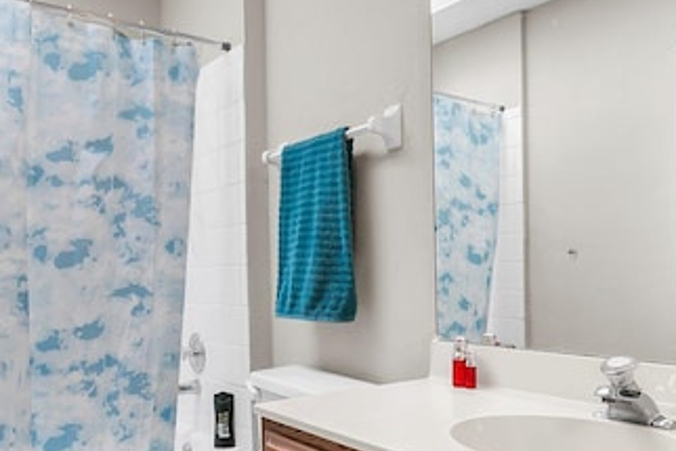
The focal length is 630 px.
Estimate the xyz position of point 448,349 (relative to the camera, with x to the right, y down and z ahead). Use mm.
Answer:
(299, 337, 1660)

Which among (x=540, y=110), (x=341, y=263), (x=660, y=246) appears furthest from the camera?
(x=341, y=263)

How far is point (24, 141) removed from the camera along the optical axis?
2210 mm

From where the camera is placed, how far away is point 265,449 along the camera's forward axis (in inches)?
53.8

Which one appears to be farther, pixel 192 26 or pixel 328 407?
pixel 192 26

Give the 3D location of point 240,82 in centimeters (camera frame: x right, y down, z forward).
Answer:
(-38, -55, 258)

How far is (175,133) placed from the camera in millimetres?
2527

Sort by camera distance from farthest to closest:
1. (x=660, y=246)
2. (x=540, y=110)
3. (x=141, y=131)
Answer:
(x=141, y=131)
(x=540, y=110)
(x=660, y=246)

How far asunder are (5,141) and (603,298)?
75.4 inches

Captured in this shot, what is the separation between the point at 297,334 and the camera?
7.67 feet

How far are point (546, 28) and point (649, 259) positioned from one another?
59 centimetres

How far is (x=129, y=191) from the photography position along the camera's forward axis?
7.87 ft

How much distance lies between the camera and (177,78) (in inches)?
100

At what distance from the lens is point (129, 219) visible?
7.85ft

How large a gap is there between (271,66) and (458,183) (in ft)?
3.72

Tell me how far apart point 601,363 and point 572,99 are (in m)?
0.60

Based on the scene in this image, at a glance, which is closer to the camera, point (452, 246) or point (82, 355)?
point (452, 246)

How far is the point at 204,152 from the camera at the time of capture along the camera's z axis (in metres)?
2.82

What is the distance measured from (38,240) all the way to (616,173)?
183 cm

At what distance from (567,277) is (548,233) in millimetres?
117

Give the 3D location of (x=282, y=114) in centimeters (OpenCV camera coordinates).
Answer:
(-21, -41, 247)

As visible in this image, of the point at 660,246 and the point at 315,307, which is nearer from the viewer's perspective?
the point at 660,246

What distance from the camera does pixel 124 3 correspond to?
10.4 ft
